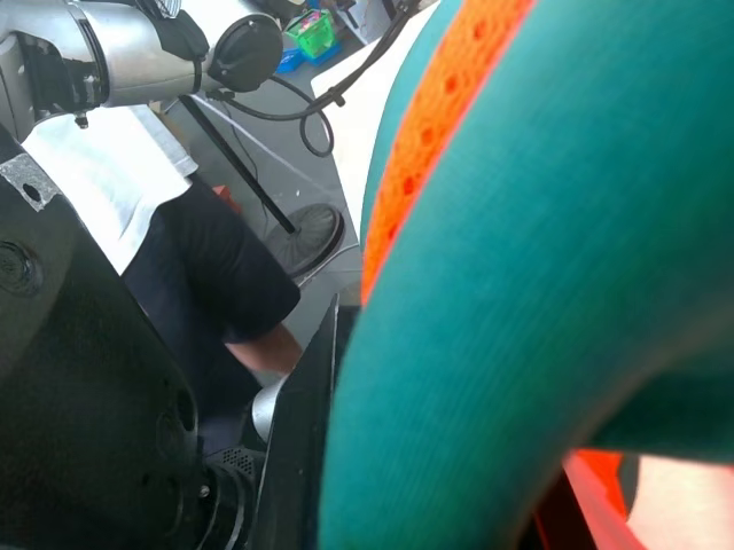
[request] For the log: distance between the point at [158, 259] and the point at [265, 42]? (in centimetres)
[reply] about 35.3 cm
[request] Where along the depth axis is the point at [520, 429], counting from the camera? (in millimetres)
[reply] about 51 mm
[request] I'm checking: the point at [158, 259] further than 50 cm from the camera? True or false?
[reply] true
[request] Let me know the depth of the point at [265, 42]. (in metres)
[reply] about 0.347 m
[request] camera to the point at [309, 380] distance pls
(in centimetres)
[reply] about 7.0 cm
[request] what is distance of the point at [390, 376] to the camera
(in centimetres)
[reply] about 5.2 cm
